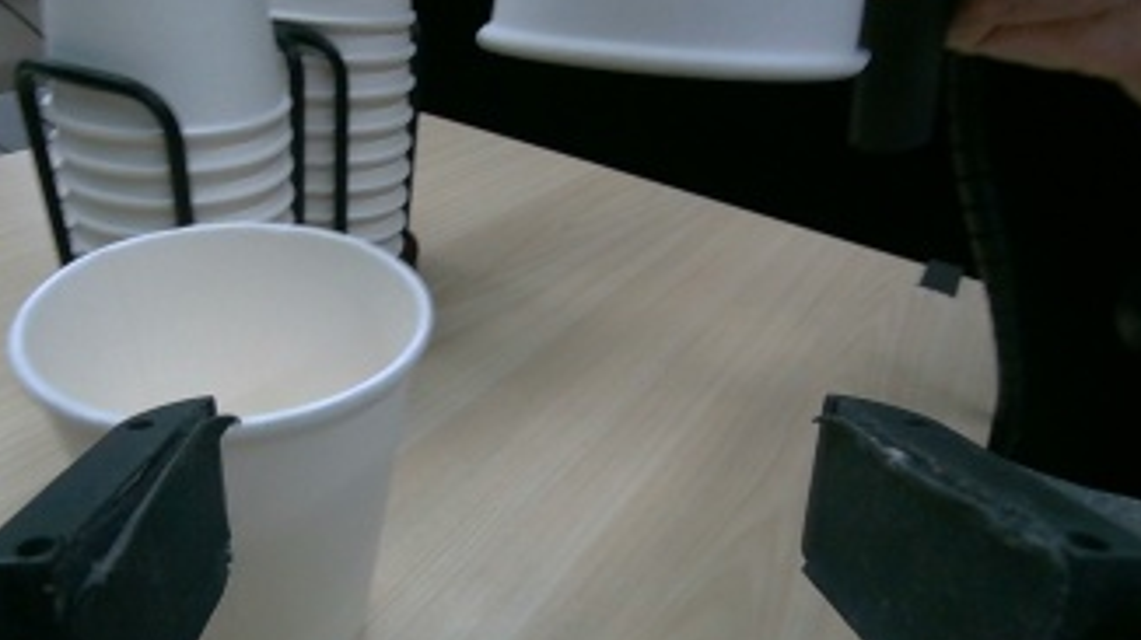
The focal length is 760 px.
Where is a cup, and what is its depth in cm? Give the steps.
Pixel: (666, 19)
Endpoints: (491, 20), (859, 20)
Apparent size = 859 − 491 = 368 px
Real size ≈ 7.3 cm
Distance = focal length × real size ÷ apparent size = 760 × 7.3 ÷ 368 = 15.1 cm
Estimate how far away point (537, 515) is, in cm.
27.2
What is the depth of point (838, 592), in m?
0.09
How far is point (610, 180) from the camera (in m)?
0.54
